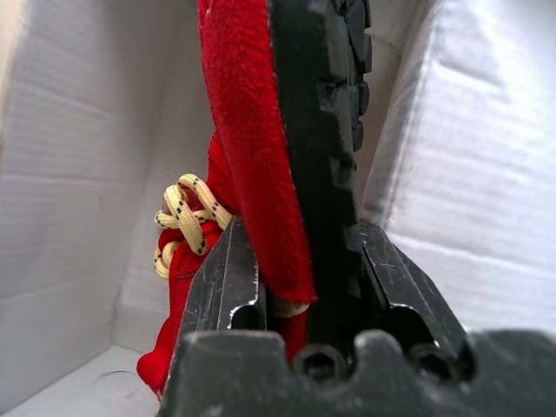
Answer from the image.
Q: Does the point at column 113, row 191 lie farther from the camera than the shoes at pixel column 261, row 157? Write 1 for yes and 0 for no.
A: 1
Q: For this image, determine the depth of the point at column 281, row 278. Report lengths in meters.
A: Maybe 0.063 meters.
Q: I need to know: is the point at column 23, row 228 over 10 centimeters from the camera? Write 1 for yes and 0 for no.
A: 1
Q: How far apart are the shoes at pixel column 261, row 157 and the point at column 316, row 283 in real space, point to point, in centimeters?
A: Straight line: 2.5 centimeters.
